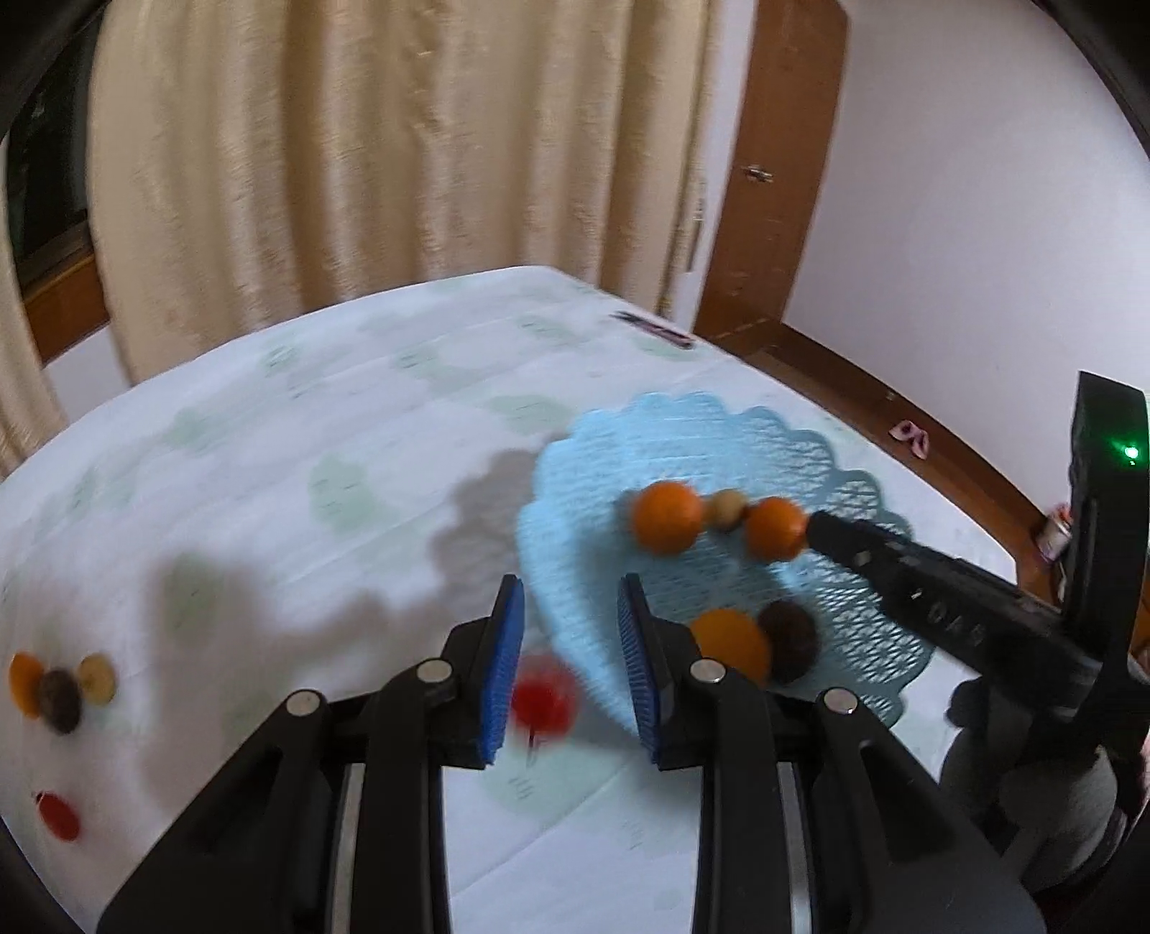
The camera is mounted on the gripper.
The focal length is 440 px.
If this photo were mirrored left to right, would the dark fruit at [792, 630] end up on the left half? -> Yes
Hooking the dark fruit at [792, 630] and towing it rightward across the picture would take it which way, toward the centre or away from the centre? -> Away from the centre
